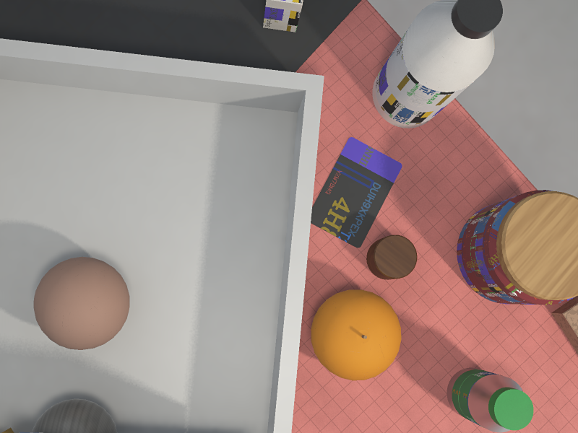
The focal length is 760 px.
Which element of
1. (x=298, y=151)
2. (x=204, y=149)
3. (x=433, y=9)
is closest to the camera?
(x=433, y=9)

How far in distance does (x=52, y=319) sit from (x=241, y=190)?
0.628ft

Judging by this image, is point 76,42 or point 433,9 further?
point 76,42

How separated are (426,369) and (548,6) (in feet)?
3.496

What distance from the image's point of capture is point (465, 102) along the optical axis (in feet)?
4.780

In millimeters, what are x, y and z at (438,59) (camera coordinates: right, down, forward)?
(104, -109, 528)

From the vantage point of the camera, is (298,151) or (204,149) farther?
(204,149)

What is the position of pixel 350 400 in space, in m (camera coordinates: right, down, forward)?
(0.053, 0.158, 0.654)

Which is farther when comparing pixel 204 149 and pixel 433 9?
pixel 204 149

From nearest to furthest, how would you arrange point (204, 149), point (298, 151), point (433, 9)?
1. point (433, 9)
2. point (298, 151)
3. point (204, 149)

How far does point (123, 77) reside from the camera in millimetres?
614

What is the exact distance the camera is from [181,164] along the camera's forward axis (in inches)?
25.96

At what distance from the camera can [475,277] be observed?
637 mm

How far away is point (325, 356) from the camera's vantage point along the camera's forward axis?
1.984 ft

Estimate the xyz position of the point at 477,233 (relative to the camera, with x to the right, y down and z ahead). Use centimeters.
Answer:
(15.3, 1.4, 61.8)

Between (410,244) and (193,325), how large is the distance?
0.640ft

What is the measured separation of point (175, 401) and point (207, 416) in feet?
0.099

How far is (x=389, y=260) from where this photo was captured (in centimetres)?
63.3

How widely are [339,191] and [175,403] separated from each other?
9.02 inches

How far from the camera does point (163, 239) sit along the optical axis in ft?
2.137

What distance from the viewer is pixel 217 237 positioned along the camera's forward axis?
0.655 metres

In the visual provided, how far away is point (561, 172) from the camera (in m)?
1.457

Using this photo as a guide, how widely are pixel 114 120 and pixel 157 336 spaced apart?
189 millimetres
